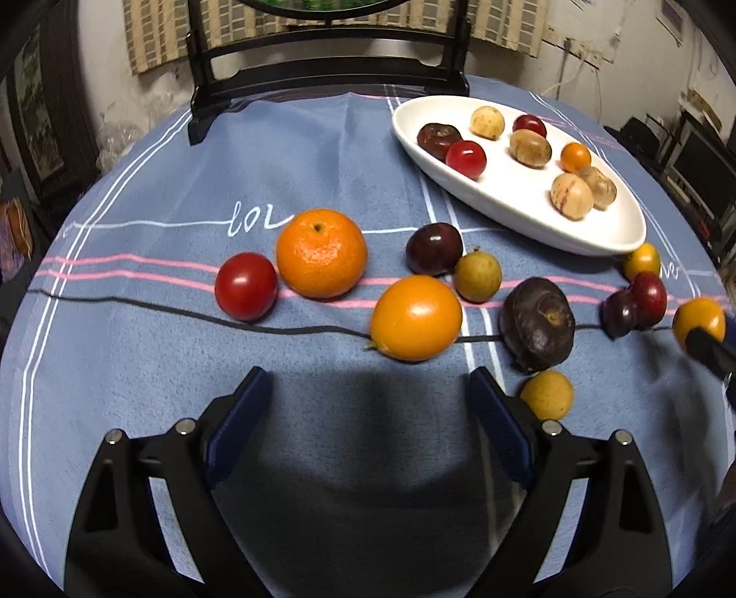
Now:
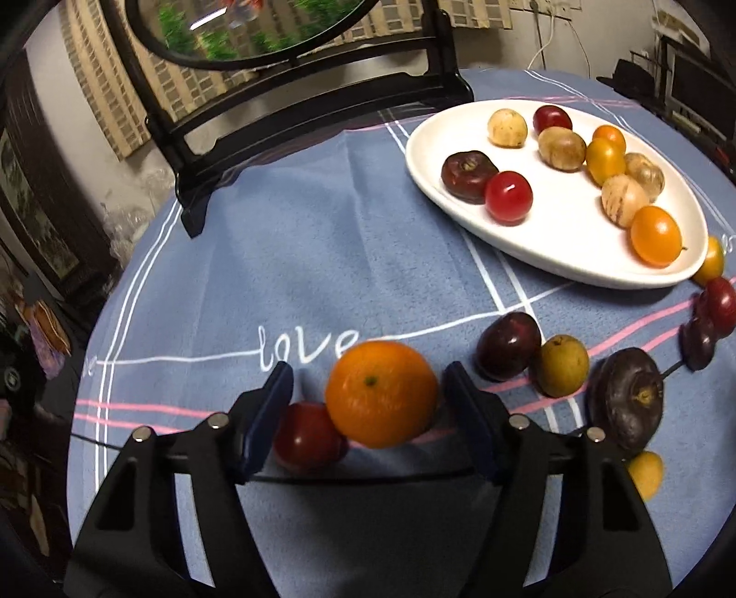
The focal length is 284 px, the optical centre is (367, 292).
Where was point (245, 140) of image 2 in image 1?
[263, 77]
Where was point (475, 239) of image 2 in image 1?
[428, 180]
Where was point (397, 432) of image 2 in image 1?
[328, 274]
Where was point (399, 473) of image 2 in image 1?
[321, 325]
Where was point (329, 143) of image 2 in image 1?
[333, 98]
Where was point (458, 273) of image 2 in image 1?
[407, 197]
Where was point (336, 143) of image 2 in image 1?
[339, 100]
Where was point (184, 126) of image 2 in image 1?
[213, 51]
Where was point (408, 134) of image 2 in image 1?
[401, 103]
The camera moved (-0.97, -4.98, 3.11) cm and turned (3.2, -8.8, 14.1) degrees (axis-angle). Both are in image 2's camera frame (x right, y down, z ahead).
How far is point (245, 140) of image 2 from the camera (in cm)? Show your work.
Same point in image 1: (263, 77)
Lens distortion: too large to triangulate
Depth ≈ 28.0 cm
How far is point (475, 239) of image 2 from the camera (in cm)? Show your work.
Same point in image 1: (428, 180)
Lens distortion: too large to triangulate
Depth ≈ 15.5 cm
